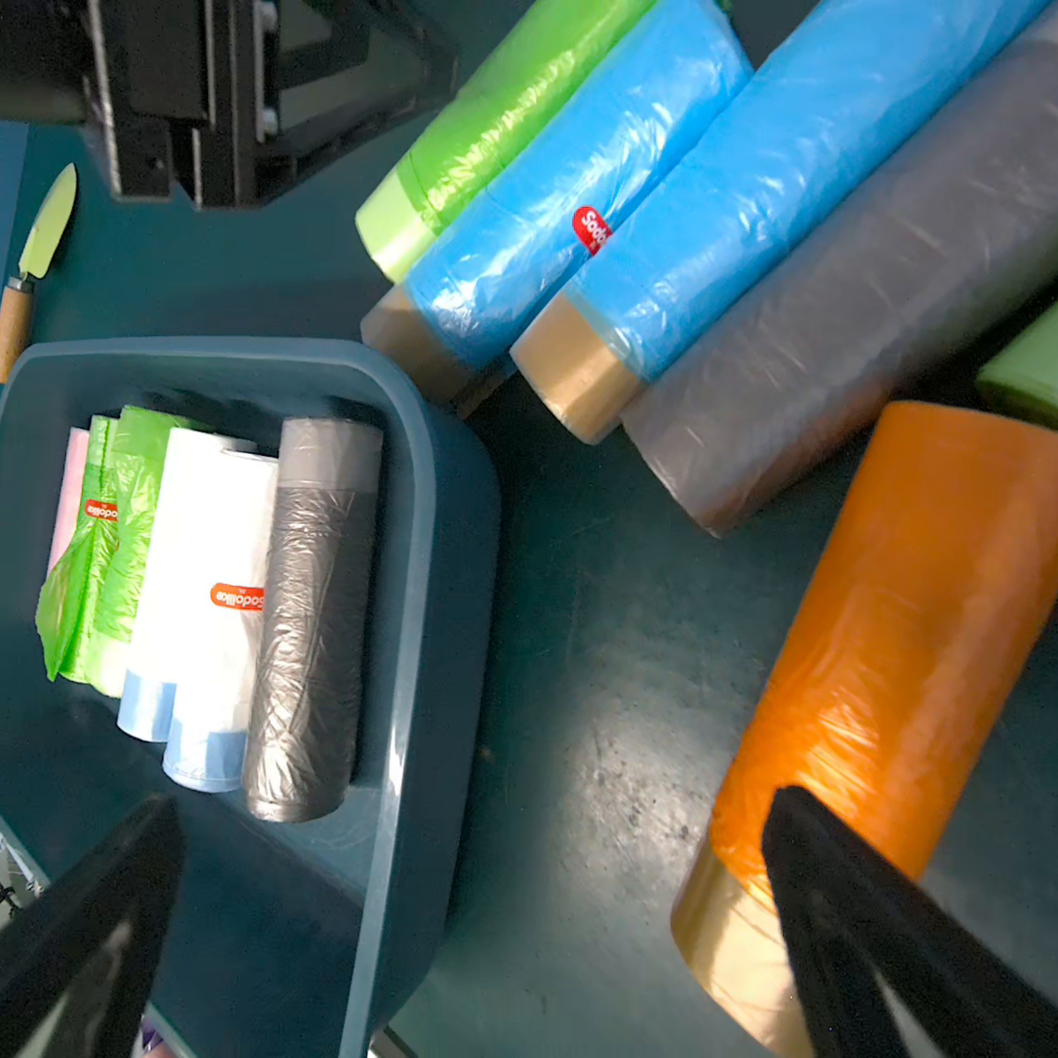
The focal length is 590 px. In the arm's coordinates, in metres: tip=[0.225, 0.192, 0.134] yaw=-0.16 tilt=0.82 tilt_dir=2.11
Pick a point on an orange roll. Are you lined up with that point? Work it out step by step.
Orange roll: at (903, 642)
Going straight down, the gripper lands at: (679, 715)
Offset right in the image ≈ 0.060 m
Offset up in the image ≈ 0.028 m
Image right, in the arm's axes = (cos(yaw), sin(yaw)) = (cos(-0.16), sin(-0.16)) = (0.987, -0.159)
Image up, in the arm's axes = (-sin(yaw), cos(yaw)) = (0.159, 0.987)
Move = offset right × image right + offset up × image up = 0.060 × (0.987, -0.159) + 0.028 × (0.159, 0.987) = (0.064, 0.018) m
Goal = tip + move = (0.225, 0.192) + (0.064, 0.018) = (0.289, 0.210) m
Length of the move = √(0.064² + 0.018²) = 0.066 m
Lined up (within 0.02 m)? 0.066 ≥ 0.02, so no
